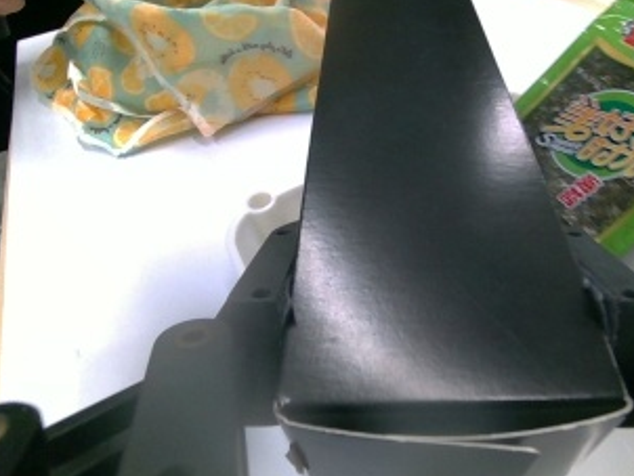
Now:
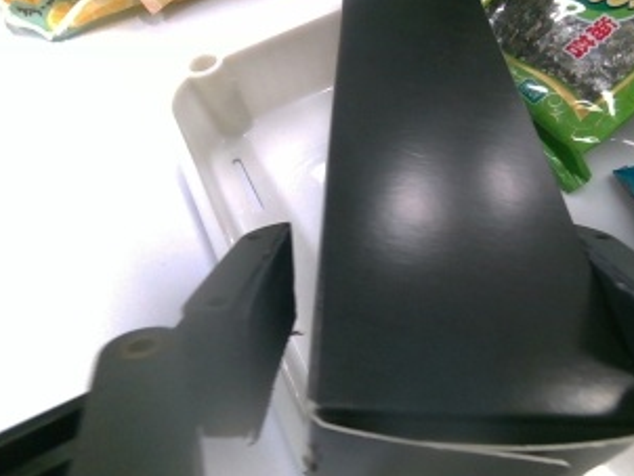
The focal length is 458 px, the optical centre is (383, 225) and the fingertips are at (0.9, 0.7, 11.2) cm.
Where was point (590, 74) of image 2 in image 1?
[580, 222]
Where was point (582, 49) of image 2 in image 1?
[572, 199]
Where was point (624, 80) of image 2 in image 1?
[607, 230]
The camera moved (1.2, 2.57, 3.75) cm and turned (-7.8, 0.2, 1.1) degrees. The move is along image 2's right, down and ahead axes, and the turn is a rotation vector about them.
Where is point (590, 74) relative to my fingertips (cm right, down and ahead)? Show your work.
Same point in image 1: (580, 222)
Lens distortion: small
Without the rotation = (580, 222) rotated by (7.8, -0.2, -1.1) degrees = (580, 155)
Parallax in y = 155 - 74 = 81 px
Pixels from centre = 155 - 225 = -70 px
Depth = (focal length · move down - pixels from centre · move ahead) / parallax = (458 · 2.57 - (-70) · 3.75) / 81 = (1177.06 - (-262.5)) / 81 = 1439.56 / 81 = 17.8 cm
Right of the camera = (x - centre x) · depth / focal length = (590 - 383) · 17.8 / 458 = 8.0 cm
Down from the camera = (y - centre y) · depth / focal length = (74 - 225) · 17.8 / 458 = -5.9 cm
Offset = (right, down, depth) - fingertips = (8.0, -5.9, 17.8) - (0.9, 0.7, 11.2) = (7.1, -6.6, 6.6) cm
Between the fingers? no
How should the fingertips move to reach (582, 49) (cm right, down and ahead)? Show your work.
Same point in image 1: (572, 199)
Lens distortion: small
Without the rotation = (572, 199) rotated by (7.8, -0.2, -1.1) degrees = (572, 132)
Parallax in y = 132 - 49 = 83 px
Pixels from centre = 132 - 225 = -93 px
Depth = (focal length · move down - pixels from centre · move ahead) / parallax = (458 · 2.57 - (-93) · 3.75) / 83 = (1177.06 - (-348.75)) / 83 = 1525.81 / 83 = 18.4 cm
Right of the camera = (x - centre x) · depth / focal length = (582 - 383) · 18.4 / 458 = 8.0 cm
Down from the camera = (y - centre y) · depth / focal length = (49 - 225) · 18.4 / 458 = -7.1 cm
Offset = (right, down, depth) - fingertips = (8.0, -7.1, 18.4) - (0.9, 0.7, 11.2) = (7.1, -7.8, 7.2) cm
Between the fingers? no
